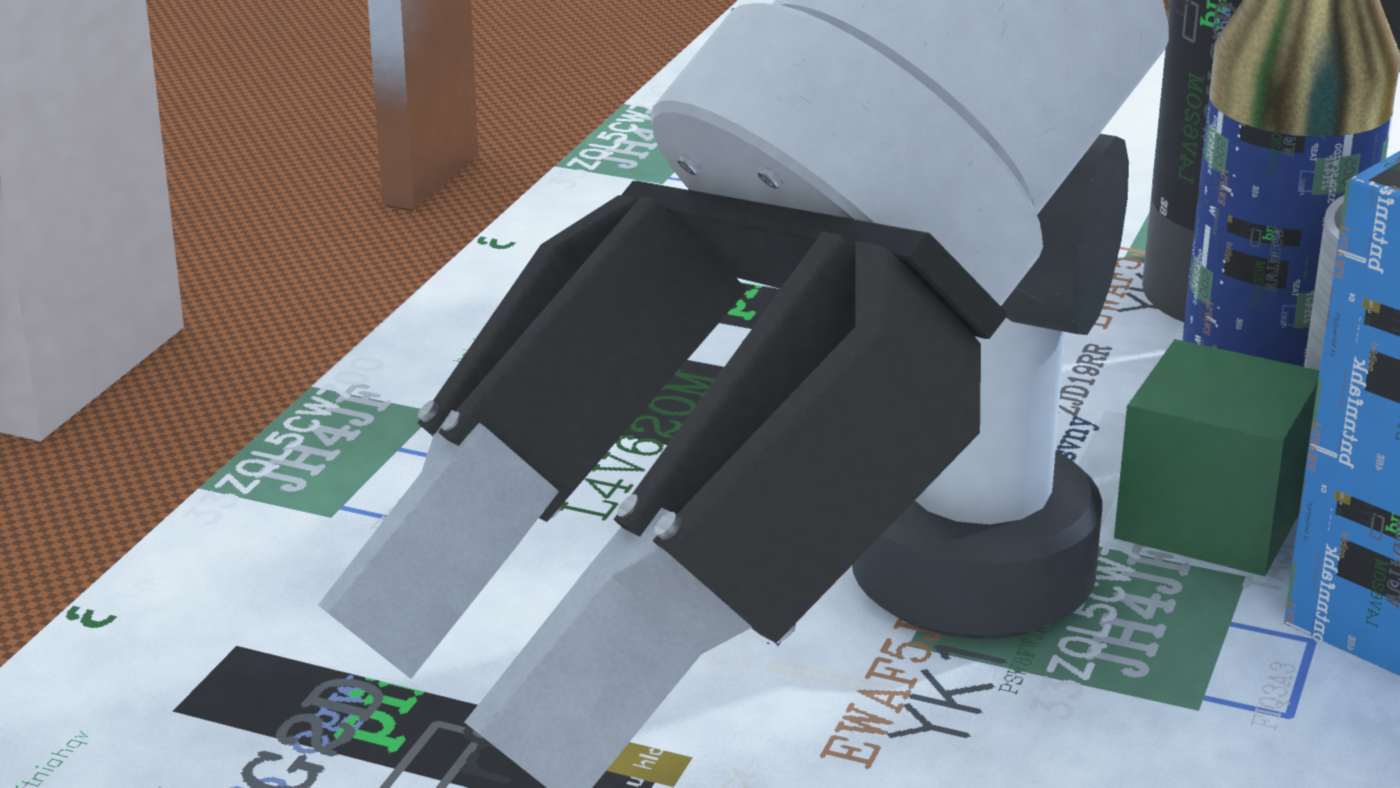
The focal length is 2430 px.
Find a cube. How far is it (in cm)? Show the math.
Position in the image: (1216, 456)
Edges: (1191, 557), (1236, 352)
Span in pixels = √((1236 - 1191)² + (557 - 352)²) = 210 px
Physical span ≈ 7.3 cm
Depth = focal length · physical span / span in pixels = 2430 · 7.3 / 210 = 84.5 cm
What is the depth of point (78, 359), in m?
2.731
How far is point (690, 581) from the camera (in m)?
0.393
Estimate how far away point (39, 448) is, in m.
2.685
